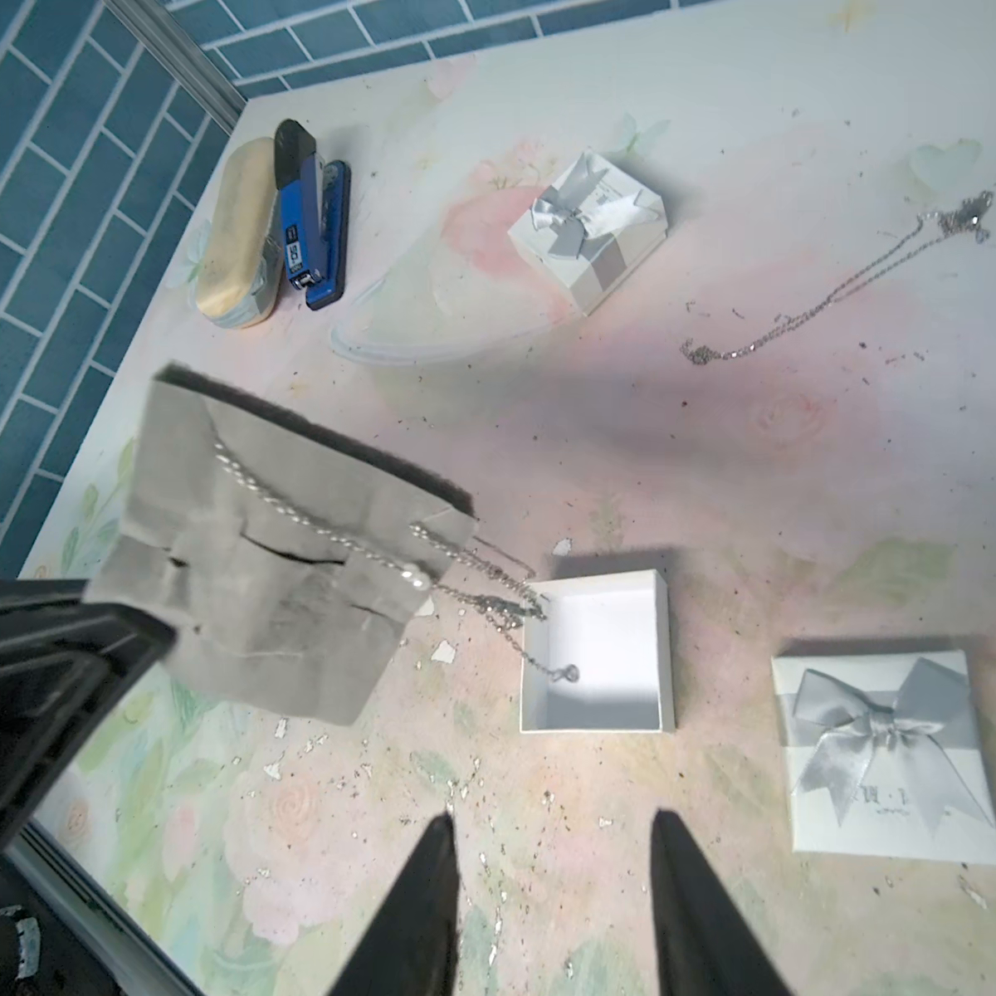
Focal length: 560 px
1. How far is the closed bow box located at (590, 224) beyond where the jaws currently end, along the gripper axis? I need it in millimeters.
Looks like 334 mm.
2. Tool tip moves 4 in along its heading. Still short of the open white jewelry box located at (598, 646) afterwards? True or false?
true
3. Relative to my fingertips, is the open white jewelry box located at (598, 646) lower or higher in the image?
In the image, the open white jewelry box located at (598, 646) appears higher than the fingertips.
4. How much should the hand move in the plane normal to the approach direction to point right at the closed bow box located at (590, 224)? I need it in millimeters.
The in-plane displacement from the gripper axis to the closed bow box located at (590, 224) amounts to 29 mm to the right and 83 mm up.
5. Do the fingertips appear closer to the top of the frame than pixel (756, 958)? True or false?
True.
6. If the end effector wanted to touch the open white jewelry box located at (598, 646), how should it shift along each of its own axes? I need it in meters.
Measured from the fingertips in the gripper's frame, the open white jewelry box located at (598, 646) lies 0.031 m to the right, 0.111 m down and 0.185 m forward.
